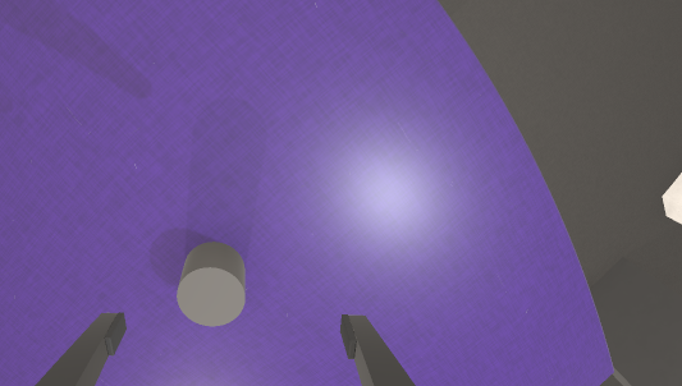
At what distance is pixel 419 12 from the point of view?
0.294m

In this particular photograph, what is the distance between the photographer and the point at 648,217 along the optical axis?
4.996ft

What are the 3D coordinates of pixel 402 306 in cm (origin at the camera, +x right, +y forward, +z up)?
(5.4, 36.2, -9.5)

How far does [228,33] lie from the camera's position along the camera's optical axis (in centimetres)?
27.1

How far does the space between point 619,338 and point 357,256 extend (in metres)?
1.458

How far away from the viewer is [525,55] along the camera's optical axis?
1.206 meters

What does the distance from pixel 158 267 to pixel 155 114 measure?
4.63 inches

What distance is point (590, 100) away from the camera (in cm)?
130.0

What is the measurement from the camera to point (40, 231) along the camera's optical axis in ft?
0.907

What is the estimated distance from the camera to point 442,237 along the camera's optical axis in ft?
1.148

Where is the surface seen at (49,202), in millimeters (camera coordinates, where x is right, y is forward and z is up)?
(-216, 272, -4)

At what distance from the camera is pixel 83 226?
0.932 feet

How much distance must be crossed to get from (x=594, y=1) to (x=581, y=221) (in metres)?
0.762

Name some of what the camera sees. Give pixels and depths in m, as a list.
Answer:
- cylinder [213, 284]: 0.274 m
